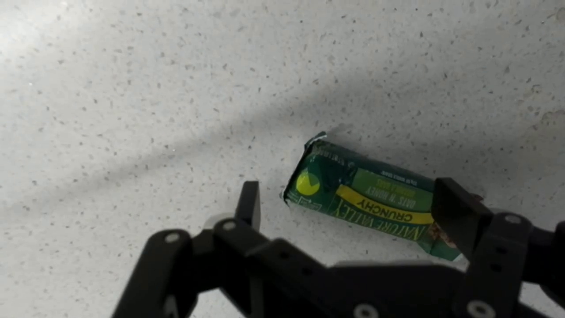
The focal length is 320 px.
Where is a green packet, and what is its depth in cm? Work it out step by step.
Pixel: (362, 194)
Edges: (369, 228), (391, 165)
Size in pixels = √((391 - 369)² + (228 - 165)²) = 67 px
True size ≈ 4.0 cm
Depth = focal length · true size / size in pixels = 320 · 4.0 / 67 = 19.1 cm
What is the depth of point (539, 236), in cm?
10.9
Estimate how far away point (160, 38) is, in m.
0.18
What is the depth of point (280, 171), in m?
0.21
